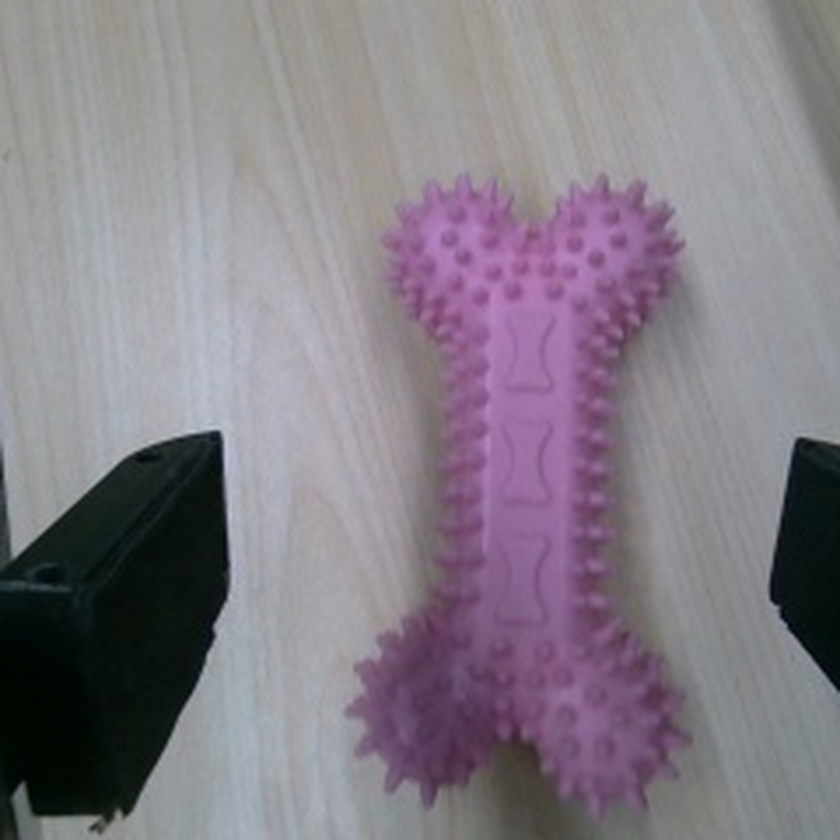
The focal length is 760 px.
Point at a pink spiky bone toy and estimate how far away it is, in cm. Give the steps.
Position in the image: (516, 659)
Edge pixels: (517, 734), (530, 224)
Size in pixels = sqrt((530 - 517)^2 + (734 - 224)^2) = 510 px
Real size ≈ 9.6 cm
Depth = focal length * real size / size in pixels = 760 * 9.6 / 510 = 14.3 cm
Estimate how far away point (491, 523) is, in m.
0.137
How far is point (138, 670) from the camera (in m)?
0.072
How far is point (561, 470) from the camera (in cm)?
13.7
